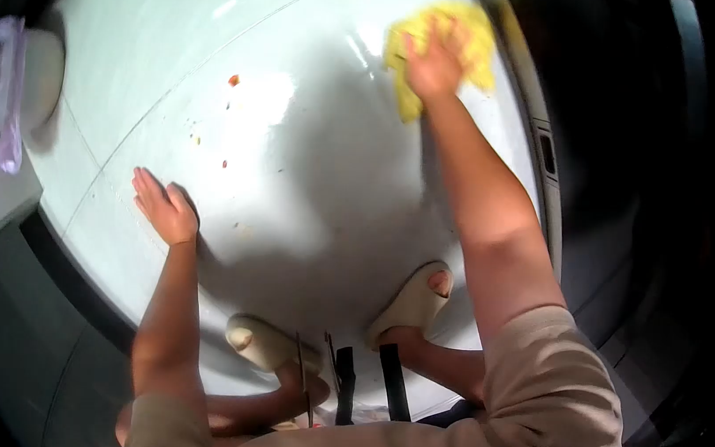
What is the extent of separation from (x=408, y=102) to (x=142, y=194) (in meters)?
0.46

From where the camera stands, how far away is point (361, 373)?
823 millimetres

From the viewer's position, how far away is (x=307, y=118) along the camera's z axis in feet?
1.22

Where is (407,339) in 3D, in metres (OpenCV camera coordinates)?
(0.099, 0.234, 0.506)

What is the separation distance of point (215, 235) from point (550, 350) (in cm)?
48.3

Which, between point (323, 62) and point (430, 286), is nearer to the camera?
point (323, 62)

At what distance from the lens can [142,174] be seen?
34.2cm

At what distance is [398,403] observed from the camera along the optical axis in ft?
1.18

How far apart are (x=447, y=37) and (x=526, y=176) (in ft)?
1.06

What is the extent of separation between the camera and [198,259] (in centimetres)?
44.1

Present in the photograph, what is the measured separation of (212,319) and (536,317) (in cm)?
56.9

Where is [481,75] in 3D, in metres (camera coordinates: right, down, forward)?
(0.212, -0.248, 0.378)

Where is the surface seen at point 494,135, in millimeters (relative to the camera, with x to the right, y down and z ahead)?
(258, -161, 445)

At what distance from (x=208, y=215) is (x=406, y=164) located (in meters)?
0.34

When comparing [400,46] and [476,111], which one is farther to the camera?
[476,111]

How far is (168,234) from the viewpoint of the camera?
361 mm

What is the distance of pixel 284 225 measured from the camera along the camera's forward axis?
17.35 inches

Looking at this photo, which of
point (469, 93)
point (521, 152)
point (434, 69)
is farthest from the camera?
point (521, 152)

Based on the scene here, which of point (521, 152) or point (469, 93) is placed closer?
point (469, 93)

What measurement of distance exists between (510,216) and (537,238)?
37mm

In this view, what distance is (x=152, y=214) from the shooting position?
14.04 inches

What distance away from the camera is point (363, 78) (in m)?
0.35

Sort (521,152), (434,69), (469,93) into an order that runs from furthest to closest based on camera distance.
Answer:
(521,152), (469,93), (434,69)
